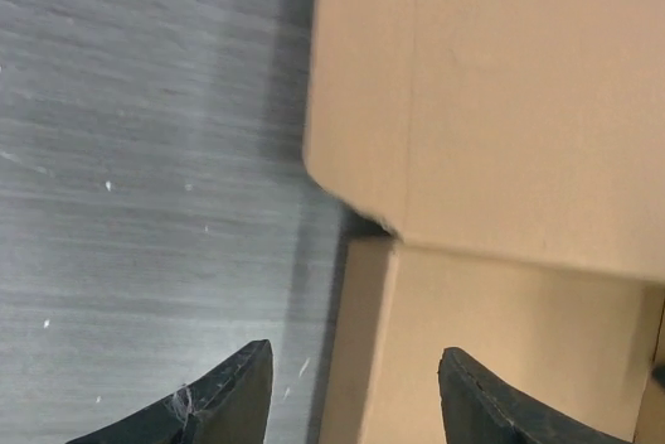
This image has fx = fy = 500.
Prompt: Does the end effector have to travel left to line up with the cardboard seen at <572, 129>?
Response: no

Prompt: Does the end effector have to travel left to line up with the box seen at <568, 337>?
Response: no

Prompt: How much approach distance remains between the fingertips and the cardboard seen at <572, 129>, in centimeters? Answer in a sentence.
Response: Measured along the approach axis, the fingertips are short of the cardboard seen at <572, 129> by 15.8 centimeters.

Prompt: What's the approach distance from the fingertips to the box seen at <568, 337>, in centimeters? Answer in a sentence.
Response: The approach depth from the fingertips to the box seen at <568, 337> is about 11.3 centimeters.

